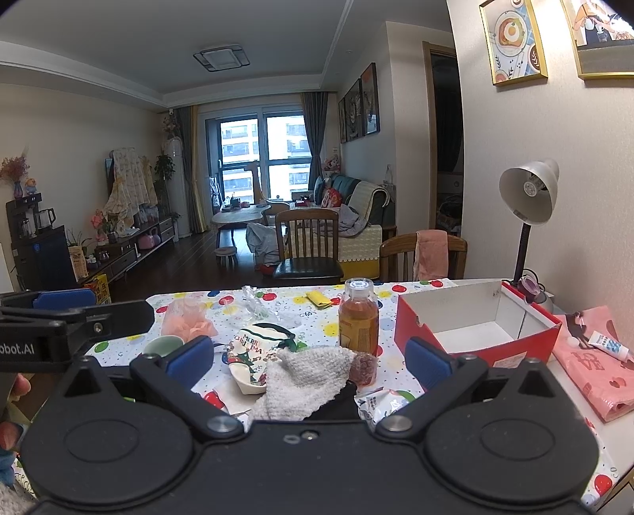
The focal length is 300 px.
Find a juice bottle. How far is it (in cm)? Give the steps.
Pixel: (359, 317)
Opposite edges: (338, 316), (379, 316)
Size in pixels = 379 - 338 = 41 px
Real size ≈ 6.0 cm
Depth = focal length × real size / size in pixels = 300 × 6.0 / 41 = 43.9 cm
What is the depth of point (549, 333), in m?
0.38
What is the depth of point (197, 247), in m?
4.08
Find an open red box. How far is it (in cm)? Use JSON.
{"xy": [476, 329], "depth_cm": 58.8}
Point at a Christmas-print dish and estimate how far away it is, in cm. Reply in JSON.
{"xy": [258, 357], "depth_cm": 53.4}
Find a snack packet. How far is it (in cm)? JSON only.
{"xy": [380, 402], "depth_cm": 39.3}
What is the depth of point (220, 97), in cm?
380.0
